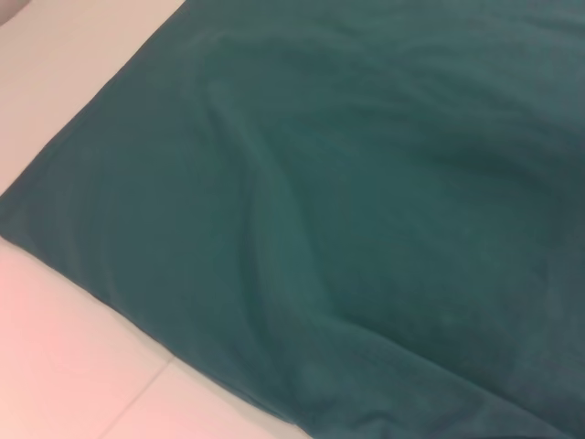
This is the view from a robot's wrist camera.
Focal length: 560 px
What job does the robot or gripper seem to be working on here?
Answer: It seems to be handling a piece of cloth, perhaps to fold it or spread it flat.
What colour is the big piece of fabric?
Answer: The fabric is a dark teal green.
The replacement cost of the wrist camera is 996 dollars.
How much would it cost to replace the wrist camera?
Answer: Replacing the wrist camera would cost 996 dollars.
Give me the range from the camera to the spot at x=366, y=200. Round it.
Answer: 15 inches.
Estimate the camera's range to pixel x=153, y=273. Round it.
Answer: 16 inches.
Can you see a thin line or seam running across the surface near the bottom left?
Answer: Yes, there is.
